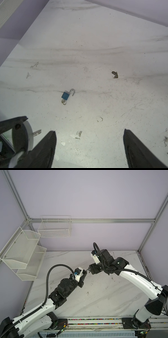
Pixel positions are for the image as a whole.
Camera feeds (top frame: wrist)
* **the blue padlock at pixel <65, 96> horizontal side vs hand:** Left
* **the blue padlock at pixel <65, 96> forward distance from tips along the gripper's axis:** 24.9cm
